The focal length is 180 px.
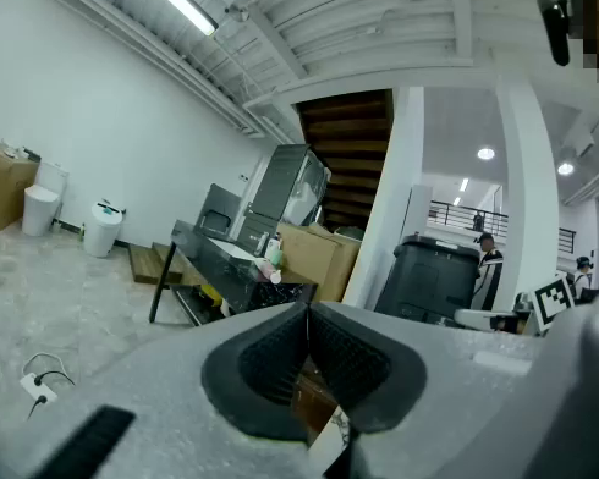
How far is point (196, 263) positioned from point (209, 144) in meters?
2.563

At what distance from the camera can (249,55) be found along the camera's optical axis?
5.116 feet

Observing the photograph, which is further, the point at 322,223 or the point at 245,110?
the point at 322,223

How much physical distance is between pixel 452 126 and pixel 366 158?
4.674ft

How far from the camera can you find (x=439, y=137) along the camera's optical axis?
215.6 cm

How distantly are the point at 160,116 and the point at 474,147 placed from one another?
4.786 meters

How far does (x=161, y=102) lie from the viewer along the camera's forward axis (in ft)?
6.023

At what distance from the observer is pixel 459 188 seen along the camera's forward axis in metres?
2.972

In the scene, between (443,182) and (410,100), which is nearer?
(410,100)

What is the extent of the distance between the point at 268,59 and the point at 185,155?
1.839 metres

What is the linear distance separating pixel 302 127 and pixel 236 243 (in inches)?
75.15

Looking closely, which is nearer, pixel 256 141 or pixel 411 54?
pixel 411 54

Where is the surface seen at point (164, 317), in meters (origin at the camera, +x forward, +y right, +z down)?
(1.387, -1.163, 0.705)

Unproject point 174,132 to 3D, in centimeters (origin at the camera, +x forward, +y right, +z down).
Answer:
(215.0, -188.1, -151.2)

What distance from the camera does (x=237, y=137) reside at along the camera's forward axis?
2977 millimetres

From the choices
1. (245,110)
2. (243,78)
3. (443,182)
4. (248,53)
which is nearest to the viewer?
(248,53)

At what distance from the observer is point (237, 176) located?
3.248 meters

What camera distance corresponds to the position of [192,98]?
2.124 meters

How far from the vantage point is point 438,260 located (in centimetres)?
98.4

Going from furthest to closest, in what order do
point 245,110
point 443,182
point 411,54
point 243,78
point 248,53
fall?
point 443,182 → point 245,110 → point 243,78 → point 248,53 → point 411,54

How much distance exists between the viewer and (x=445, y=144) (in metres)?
2.233

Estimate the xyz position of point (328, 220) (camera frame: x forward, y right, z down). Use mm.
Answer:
(3585, 565, -369)

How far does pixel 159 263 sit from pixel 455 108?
4.327m
